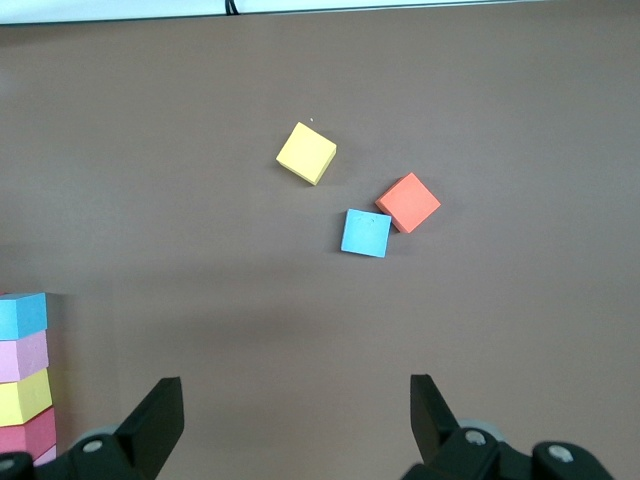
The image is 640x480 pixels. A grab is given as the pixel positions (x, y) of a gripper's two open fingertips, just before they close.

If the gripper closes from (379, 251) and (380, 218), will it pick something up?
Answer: No

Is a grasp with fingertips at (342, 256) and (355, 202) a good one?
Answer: Yes

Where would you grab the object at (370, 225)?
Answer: [[336, 228], [392, 237]]

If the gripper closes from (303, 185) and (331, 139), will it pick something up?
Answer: Yes

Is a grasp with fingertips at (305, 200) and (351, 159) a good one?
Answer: No

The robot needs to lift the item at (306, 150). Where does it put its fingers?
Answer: [[283, 141], [331, 171]]

